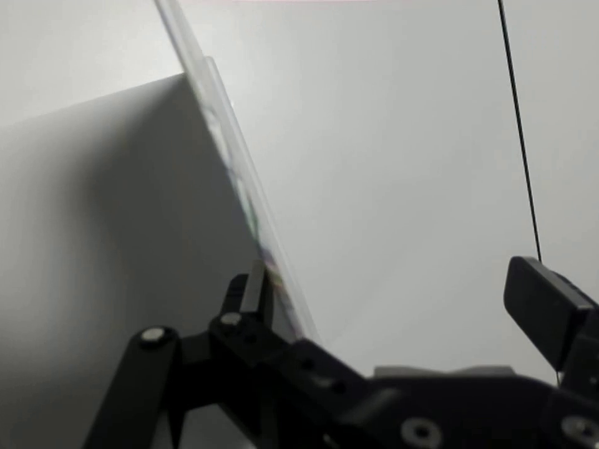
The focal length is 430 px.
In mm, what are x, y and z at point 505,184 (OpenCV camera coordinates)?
(203, -40, 418)

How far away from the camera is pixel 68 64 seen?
0.253 metres

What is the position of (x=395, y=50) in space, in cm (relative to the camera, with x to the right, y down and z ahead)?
(8.0, -14.4, 35.0)

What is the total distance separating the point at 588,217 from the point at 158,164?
47.4cm

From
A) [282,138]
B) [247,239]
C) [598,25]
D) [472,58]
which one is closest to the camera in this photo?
[247,239]

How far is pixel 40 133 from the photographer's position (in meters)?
0.217

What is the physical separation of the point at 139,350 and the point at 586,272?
53.6 cm

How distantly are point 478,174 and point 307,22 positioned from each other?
21.2cm

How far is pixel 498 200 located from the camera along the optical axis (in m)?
0.416

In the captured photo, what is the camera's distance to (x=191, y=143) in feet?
0.826

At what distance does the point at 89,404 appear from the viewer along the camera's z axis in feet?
0.781

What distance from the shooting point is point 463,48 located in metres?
0.382

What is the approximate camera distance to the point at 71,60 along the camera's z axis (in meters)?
0.253

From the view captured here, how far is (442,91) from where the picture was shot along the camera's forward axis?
375 mm

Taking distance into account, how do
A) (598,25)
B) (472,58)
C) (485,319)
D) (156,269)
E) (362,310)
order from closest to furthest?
1. (156,269)
2. (362,310)
3. (472,58)
4. (485,319)
5. (598,25)

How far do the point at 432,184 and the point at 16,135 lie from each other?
0.306 metres

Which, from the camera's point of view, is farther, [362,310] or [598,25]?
[598,25]

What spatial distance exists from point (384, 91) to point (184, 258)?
0.693ft

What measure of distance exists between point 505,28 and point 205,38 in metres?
0.291

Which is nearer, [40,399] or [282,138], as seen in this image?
[40,399]

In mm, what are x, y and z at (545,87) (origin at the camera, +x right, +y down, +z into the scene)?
(251, -140, 432)

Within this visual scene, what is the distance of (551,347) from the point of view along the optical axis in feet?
0.433

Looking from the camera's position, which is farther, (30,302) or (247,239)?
(247,239)
